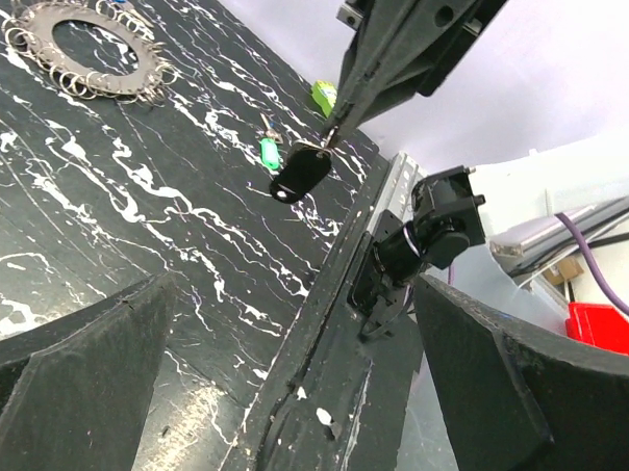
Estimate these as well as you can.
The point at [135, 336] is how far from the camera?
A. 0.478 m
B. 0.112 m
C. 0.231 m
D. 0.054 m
B
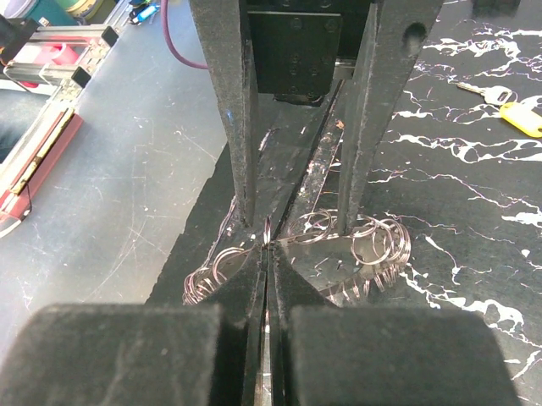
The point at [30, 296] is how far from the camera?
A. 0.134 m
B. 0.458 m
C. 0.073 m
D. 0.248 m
B
